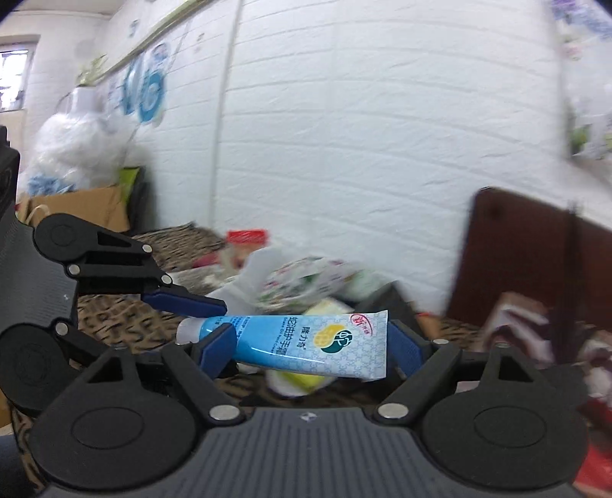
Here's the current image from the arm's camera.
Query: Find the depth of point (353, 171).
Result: 0.52 m
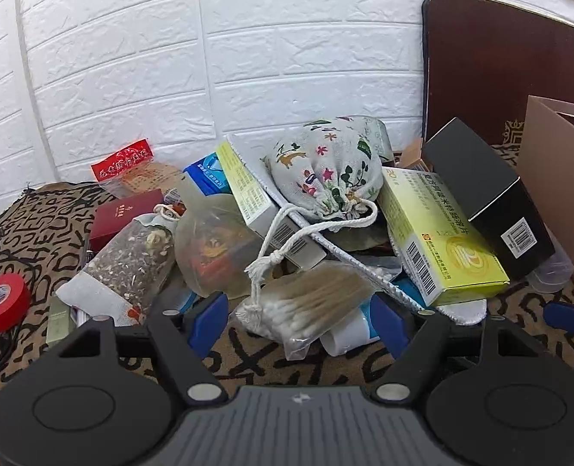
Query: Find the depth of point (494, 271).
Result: 0.17 m
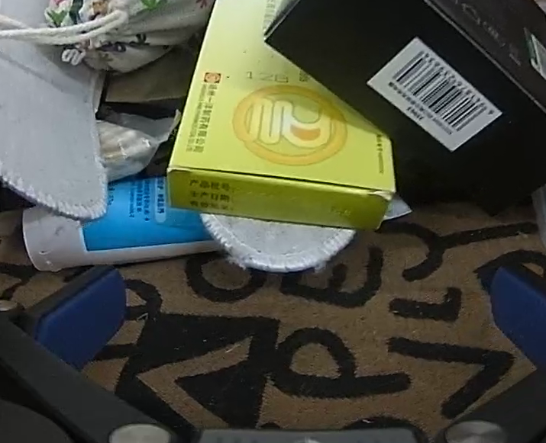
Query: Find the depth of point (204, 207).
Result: 0.16 m
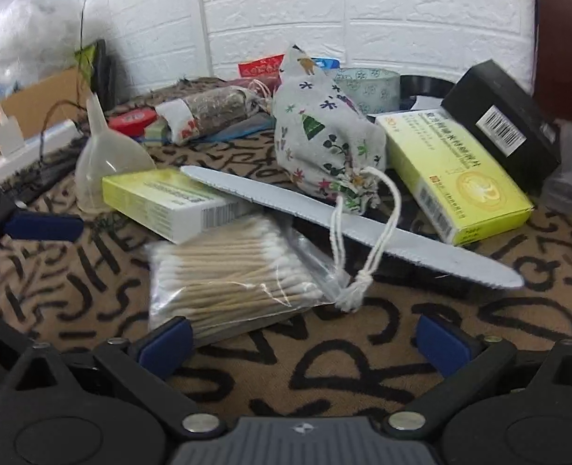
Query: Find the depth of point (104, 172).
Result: 0.27 m
